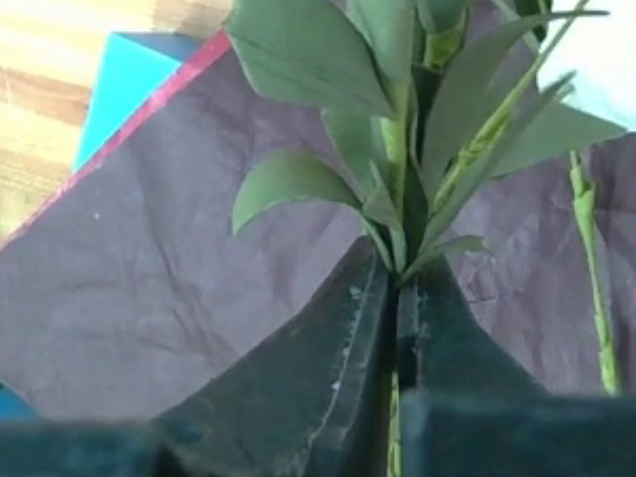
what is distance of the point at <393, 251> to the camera 12.8 cm
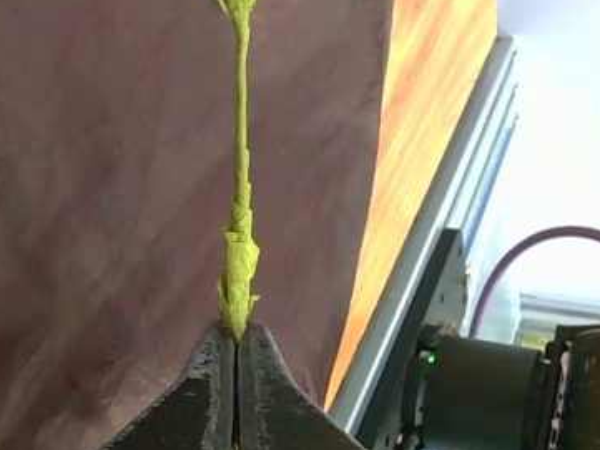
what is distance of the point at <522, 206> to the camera 67.7 cm
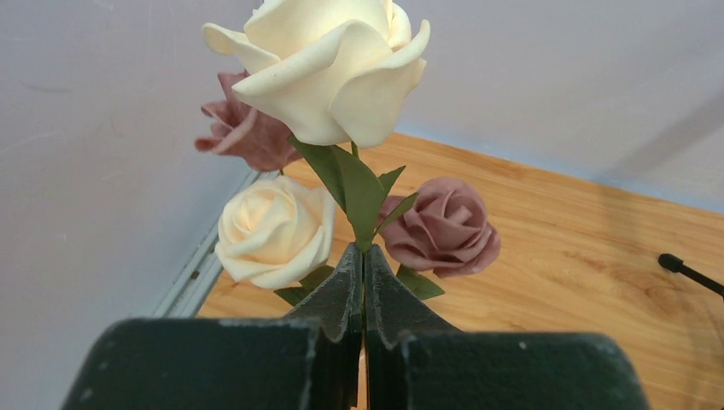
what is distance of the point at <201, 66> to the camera 33.6 cm
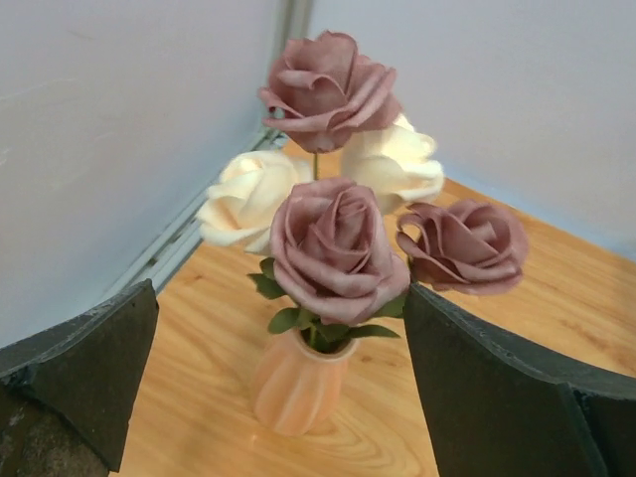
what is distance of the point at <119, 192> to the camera 33.8 cm
